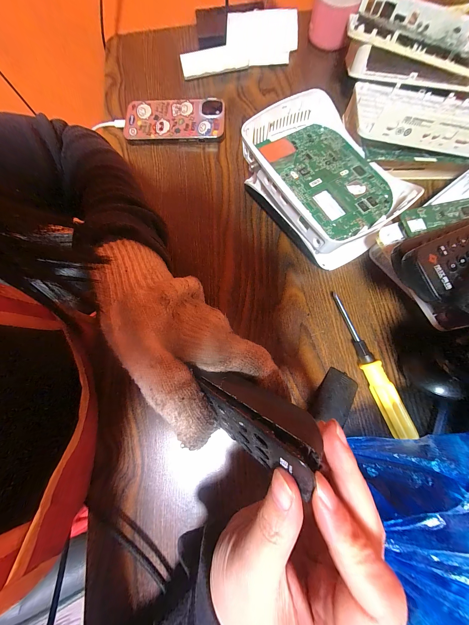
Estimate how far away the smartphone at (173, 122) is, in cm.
29.8
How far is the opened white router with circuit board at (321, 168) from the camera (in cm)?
23.7
